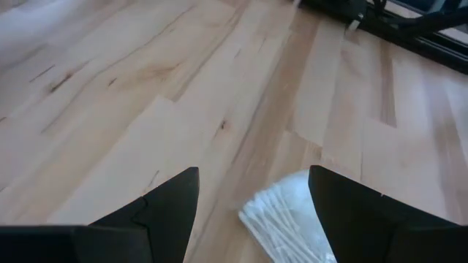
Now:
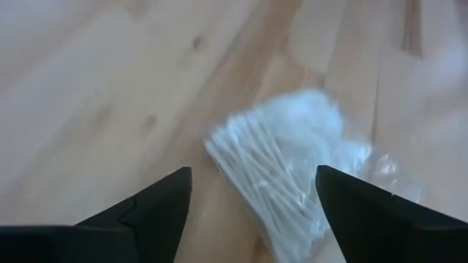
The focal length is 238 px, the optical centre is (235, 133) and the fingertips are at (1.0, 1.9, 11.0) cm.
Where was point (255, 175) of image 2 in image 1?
[277, 239]
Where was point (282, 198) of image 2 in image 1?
[297, 257]
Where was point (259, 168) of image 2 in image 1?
[279, 233]
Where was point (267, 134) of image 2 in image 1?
[283, 207]
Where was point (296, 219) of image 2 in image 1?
out of view
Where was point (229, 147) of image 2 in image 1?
[256, 217]
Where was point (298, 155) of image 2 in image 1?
[307, 223]
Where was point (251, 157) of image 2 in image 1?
[272, 225]
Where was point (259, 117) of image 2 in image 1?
[277, 192]
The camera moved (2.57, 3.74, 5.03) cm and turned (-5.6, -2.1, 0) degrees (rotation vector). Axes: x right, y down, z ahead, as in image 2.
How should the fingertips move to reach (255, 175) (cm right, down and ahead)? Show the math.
Match in image 1: (277, 239)
Lens distortion: small
With the camera's turn undone = (277, 239) rotated by (5.6, 2.1, 0) degrees = (284, 213)
Shift in y = 213 - 175 = 38 px
Pixels from centre = 213 - 133 = 80 px
Depth = (focal length * move down - pixels from centre * move ahead) / shift = (238 * 3.74 - 80 * 5.03) / 38 = (890.12 - 402.4) / 38 = 487.72 / 38 = 12.8 cm
Right of the camera = (x - centre x) * depth / focal length = (255 - 235) * 12.8 / 238 = 1.1 cm
Down from the camera = (y - centre y) * depth / focal length = (175 - 133) * 12.8 / 238 = 2.3 cm
Offset = (right, down, depth) - fingertips = (1.1, 2.3, 12.8) - (1.0, 1.9, 11.0) = (0.1, 0.4, 1.8) cm
Would the fingertips close on that exact spot? no
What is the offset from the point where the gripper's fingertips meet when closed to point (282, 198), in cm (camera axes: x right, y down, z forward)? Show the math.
Match in image 1: (297, 257)
Lens distortion: small
With the camera's turn undone = (297, 257) rotated by (5.6, 2.1, 0) degrees = (303, 230)
Shift in y = 230 - 198 = 32 px
Pixels from centre = 230 - 133 = 97 px
Depth = (focal length * move down - pixels from centre * move ahead) / shift = (238 * 3.74 - 97 * 5.03) / 32 = (890.12 - 487.91) / 32 = 402.21 / 32 = 12.6 cm
Right of the camera = (x - centre x) * depth / focal length = (282 - 235) * 12.6 / 238 = 2.5 cm
Down from the camera = (y - centre y) * depth / focal length = (198 - 133) * 12.6 / 238 = 3.4 cm
Offset = (right, down, depth) - fingertips = (2.5, 3.4, 12.6) - (1.0, 1.9, 11.0) = (1.5, 1.5, 1.6) cm
Would the fingertips close on that exact spot? no
